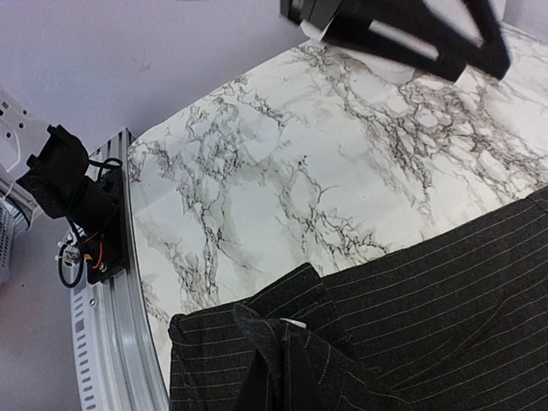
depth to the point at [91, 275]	32.0 centimetres
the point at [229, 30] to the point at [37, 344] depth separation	16.0 centimetres
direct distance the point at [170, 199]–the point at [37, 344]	29.9 centimetres
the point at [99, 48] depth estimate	40.1 centimetres
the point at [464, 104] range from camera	27.8 centimetres
